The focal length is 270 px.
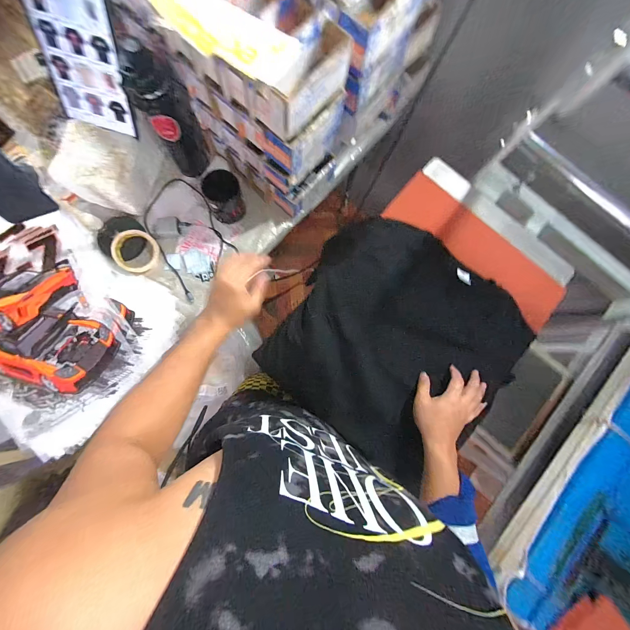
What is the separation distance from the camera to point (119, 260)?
2.188 ft

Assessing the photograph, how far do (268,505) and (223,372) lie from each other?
3.028 ft

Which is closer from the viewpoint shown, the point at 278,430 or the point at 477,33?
the point at 278,430

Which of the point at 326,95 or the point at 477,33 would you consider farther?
the point at 477,33

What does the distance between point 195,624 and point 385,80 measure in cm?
82.1

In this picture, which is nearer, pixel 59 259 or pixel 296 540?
pixel 296 540

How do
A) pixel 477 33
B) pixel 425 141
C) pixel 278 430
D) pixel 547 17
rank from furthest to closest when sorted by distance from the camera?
pixel 425 141 → pixel 477 33 → pixel 547 17 → pixel 278 430

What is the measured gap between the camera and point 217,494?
199 mm

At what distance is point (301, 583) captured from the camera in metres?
0.164

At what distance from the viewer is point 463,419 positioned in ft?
1.575

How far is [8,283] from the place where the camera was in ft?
2.124

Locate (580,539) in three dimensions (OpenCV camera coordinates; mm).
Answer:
(411, 347, 424)

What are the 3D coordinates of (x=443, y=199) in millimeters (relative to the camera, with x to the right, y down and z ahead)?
(281, -254, 601)

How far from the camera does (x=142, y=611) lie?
138 millimetres

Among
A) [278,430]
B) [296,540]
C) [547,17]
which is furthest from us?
[547,17]

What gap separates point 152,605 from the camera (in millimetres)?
141

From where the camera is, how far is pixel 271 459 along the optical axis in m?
0.254

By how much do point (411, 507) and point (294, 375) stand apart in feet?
1.056

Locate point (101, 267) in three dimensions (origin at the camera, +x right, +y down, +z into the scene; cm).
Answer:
(-52.1, -11.6, 66.6)

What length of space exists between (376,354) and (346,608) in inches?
16.54

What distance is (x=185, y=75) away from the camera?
500mm

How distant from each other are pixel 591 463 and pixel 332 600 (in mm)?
528

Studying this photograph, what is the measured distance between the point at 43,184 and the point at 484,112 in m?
1.106
